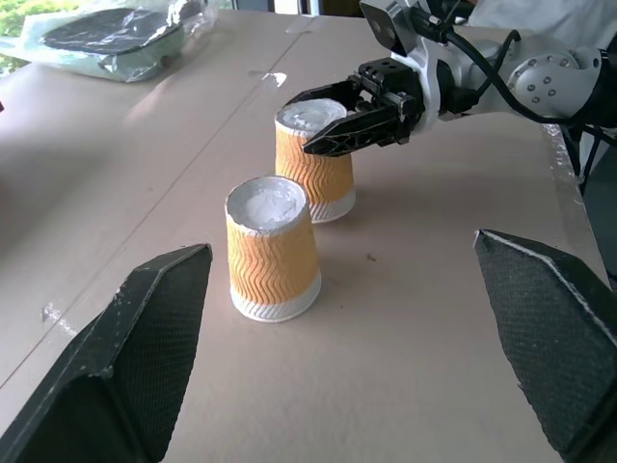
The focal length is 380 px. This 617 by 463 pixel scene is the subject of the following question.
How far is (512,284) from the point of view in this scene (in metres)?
0.084

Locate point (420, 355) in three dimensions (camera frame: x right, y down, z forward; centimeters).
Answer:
(7.5, 8.2, 25.3)

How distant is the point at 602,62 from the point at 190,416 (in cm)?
39.0

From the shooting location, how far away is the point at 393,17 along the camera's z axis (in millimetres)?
269

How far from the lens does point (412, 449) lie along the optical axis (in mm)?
213

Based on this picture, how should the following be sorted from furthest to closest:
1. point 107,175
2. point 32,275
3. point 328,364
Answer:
point 107,175, point 32,275, point 328,364

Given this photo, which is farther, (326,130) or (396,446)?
(326,130)

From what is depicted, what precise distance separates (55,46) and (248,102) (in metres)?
0.301

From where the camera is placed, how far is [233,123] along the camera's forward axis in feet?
1.532

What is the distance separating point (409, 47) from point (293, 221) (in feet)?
0.551

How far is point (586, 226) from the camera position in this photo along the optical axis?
1.096 feet

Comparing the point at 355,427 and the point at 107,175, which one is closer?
the point at 355,427

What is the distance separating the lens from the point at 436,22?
0.270 m

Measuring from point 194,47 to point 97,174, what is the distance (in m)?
0.344

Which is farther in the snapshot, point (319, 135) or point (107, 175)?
point (107, 175)

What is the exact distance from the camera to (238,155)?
0.420m

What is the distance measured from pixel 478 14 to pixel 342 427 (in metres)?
1.107

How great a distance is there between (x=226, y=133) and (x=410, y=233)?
252mm

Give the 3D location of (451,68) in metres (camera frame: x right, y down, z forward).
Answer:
(0.110, -0.125, 0.289)

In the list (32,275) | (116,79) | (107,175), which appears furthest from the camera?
(116,79)

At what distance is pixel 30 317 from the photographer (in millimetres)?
276

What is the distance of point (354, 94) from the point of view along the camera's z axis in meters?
0.325

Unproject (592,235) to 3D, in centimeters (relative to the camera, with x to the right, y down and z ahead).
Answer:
(24.6, 0.3, 32.6)
